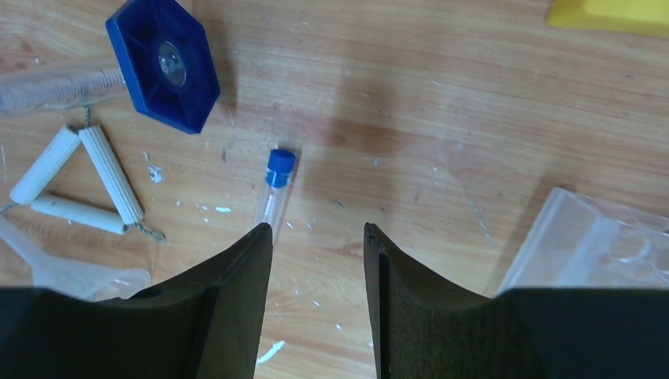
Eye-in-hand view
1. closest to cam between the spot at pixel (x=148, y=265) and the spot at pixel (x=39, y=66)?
The spot at pixel (x=39, y=66)
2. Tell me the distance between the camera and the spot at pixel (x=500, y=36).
Around 5.6 inches
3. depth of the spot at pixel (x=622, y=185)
Around 6.3 inches
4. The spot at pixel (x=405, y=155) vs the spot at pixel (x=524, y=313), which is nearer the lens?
The spot at pixel (x=524, y=313)
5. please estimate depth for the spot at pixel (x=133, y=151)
Around 7.2 inches
